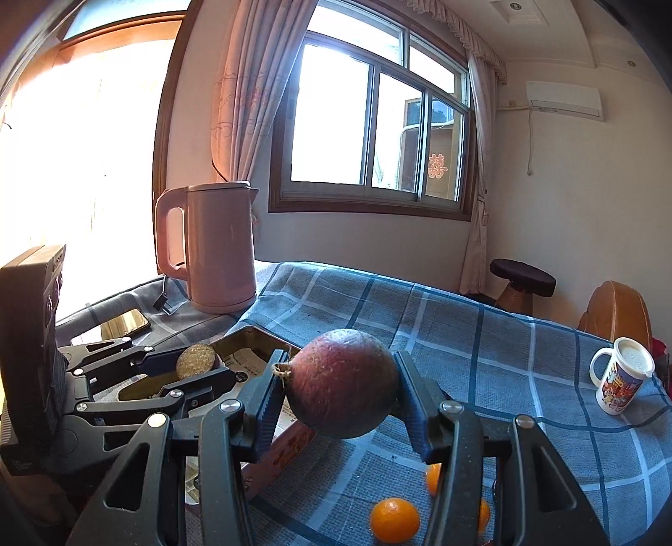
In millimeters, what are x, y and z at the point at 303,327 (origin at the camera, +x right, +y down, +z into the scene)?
(-57, 62, 411)

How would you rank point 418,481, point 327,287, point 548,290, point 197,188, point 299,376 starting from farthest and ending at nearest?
point 548,290 → point 327,287 → point 197,188 → point 418,481 → point 299,376

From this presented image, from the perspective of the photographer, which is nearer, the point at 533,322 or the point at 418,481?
the point at 418,481

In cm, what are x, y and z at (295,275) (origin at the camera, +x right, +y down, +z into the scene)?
(-8.7, -2.7, 51.2)

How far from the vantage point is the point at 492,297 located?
2169 mm

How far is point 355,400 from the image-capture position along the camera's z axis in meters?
0.085

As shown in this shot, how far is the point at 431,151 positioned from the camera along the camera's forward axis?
1.757 m

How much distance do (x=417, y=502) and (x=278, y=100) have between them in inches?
49.35

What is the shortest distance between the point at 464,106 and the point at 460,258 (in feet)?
4.731

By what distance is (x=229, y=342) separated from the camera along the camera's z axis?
0.967 feet

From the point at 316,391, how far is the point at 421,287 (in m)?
0.399

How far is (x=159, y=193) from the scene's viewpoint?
841mm

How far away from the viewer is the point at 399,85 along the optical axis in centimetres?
134.2

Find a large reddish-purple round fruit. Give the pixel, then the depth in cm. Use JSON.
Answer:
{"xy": [342, 395], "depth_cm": 8.4}

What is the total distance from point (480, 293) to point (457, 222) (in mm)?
749

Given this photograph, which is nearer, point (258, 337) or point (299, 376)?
point (299, 376)

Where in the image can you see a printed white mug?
(621, 380)

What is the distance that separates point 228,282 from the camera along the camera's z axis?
427 millimetres

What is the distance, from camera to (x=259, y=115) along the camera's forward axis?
840 mm
